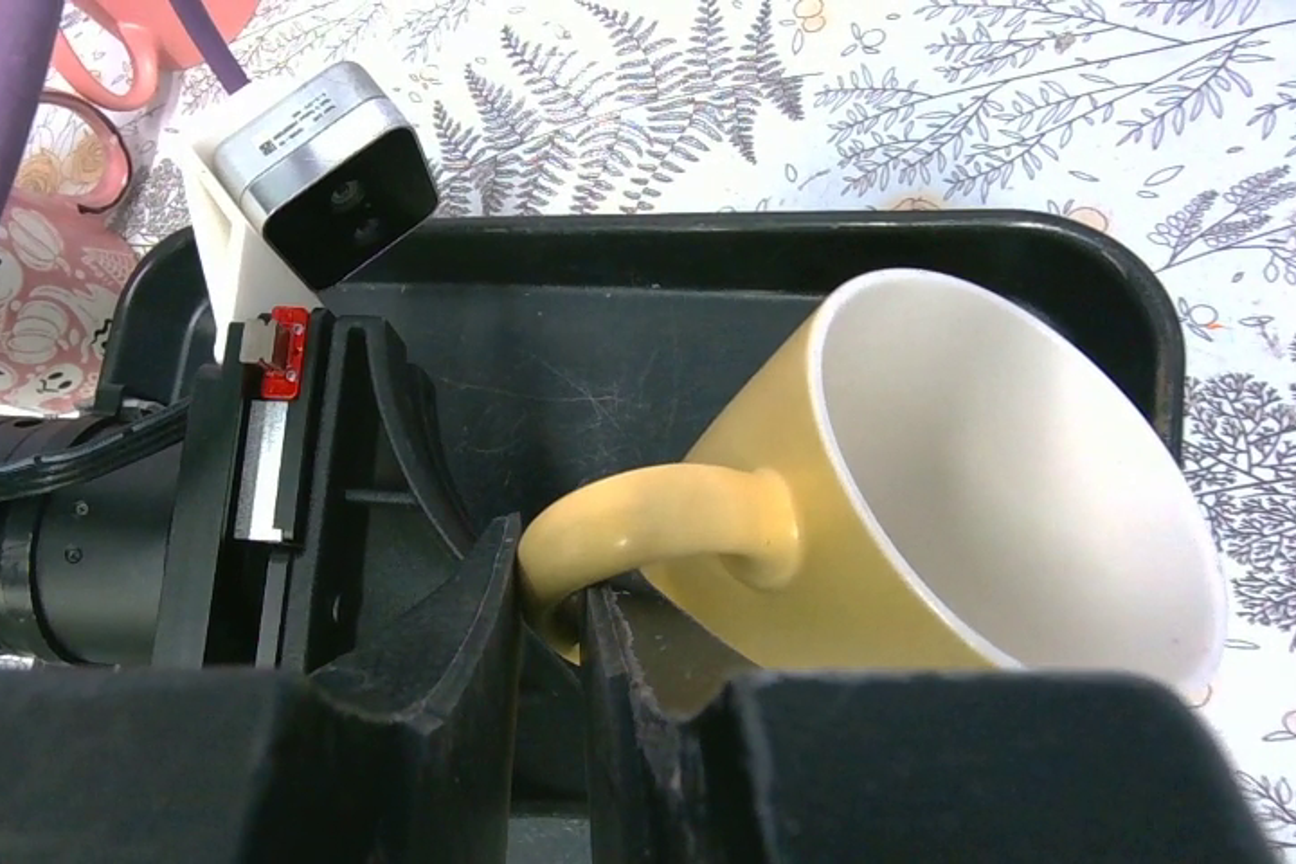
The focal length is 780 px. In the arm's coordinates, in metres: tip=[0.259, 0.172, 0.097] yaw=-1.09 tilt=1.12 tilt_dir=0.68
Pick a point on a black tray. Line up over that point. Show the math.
Black tray: at (593, 360)
Going straight down, the gripper lands at: (667, 559)
Gap right in the picture ≈ -0.022 m
Gap up in the picture ≈ 0.064 m
Picture right, in the arm's axes = (cos(yaw), sin(yaw)) = (cos(-1.09), sin(-1.09)) = (0.462, -0.887)
Picture up, in the arm's axes = (-sin(yaw), cos(yaw)) = (0.887, 0.462)
Move = gap right × picture right + gap up × picture up = -0.022 × (0.462, -0.887) + 0.064 × (0.887, 0.462) = (0.047, 0.049) m
New position = tip + move = (0.259, 0.172) + (0.047, 0.049) = (0.306, 0.221) m
Length of the move = √(0.047² + 0.049²) = 0.068 m
Already lined up (within 0.02 m)? 0.068 ≥ 0.02, so no
